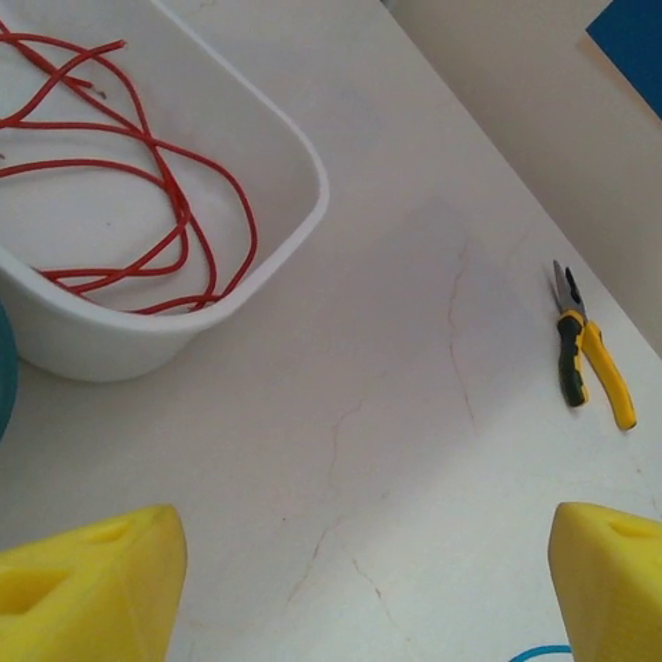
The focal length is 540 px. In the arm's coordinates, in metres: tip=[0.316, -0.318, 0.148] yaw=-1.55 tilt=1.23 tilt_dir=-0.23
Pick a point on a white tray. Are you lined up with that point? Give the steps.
White tray: at (308, 181)
Spot straight below the gripper: (143, 651)
Gap right in the picture ≈ 0.012 m
Gap up in the picture ≈ 0.191 m
Picture right, in the arm's axes = (cos(yaw), sin(yaw)) = (cos(-1.55), sin(-1.55)) = (0.021, -1.000)
Picture up, in the arm's axes = (-sin(yaw), cos(yaw)) = (1.000, 0.021)
Move = gap right * picture right + gap up * picture up = 0.012 * (0.021, -1.000) + 0.191 * (1.000, 0.021) = (0.191, -0.008) m
Target = tip + move = (0.316, -0.318) + (0.191, -0.008) = (0.507, -0.326) m
Length of the move = sqrt(0.191^2 + (-0.008)^2) = 0.191 m
Lined up (within 0.02 m)? 0.191 >= 0.02, so no
